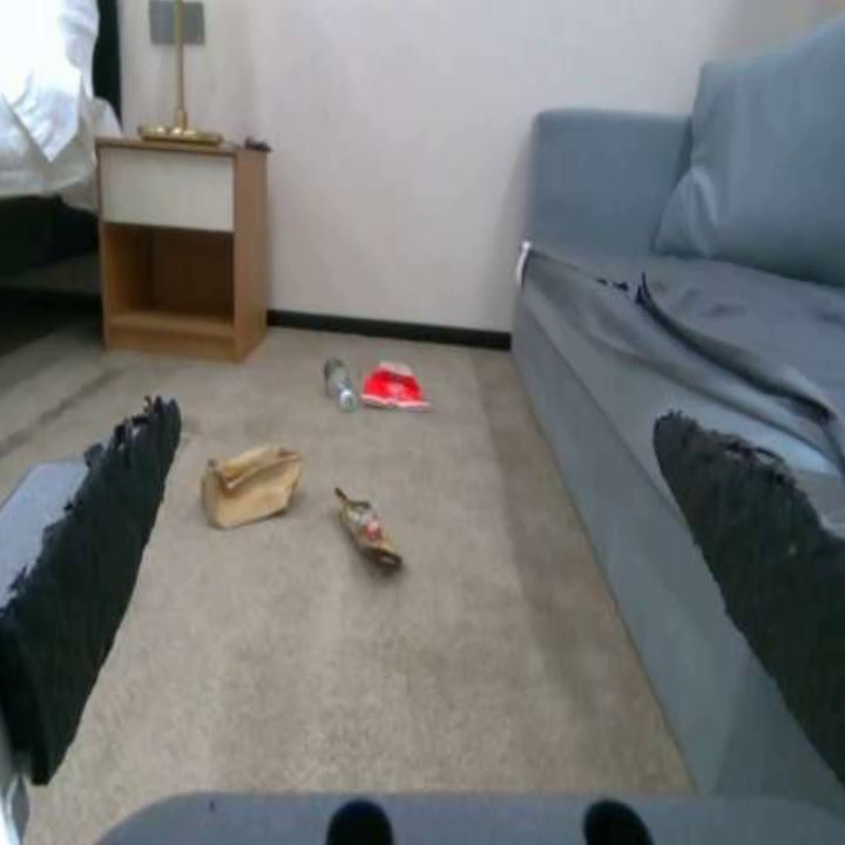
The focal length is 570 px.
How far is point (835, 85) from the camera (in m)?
1.140
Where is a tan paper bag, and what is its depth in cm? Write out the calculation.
Pixel: (247, 488)
Endpoints: (202, 499), (301, 472)
Size in the image = √((301 − 202)² + (499 − 472)²) = 103 px
Actual size ≈ 16.7 cm
Distance from the camera = focal length × actual size / size in the image = 570 × 16.7 / 103 = 92.4 cm
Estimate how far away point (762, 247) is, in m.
1.259
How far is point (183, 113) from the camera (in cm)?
160.2
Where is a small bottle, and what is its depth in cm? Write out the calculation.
Pixel: (337, 379)
Endpoints: (329, 360), (348, 411)
Size in the image = √((348 − 329)² + (411 − 360)²) = 54 px
Actual size ≈ 13.7 cm
Distance from the camera = focal length × actual size / size in the image = 570 × 13.7 / 54 = 144.6 cm
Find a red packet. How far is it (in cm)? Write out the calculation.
Pixel: (391, 385)
Endpoints: (362, 383), (420, 387)
Size in the image = √((420 − 362)² + (387 − 383)²) = 58 px
Actual size ≈ 14.4 cm
Distance from the camera = focal length × actual size / size in the image = 570 × 14.4 / 58 = 141.5 cm
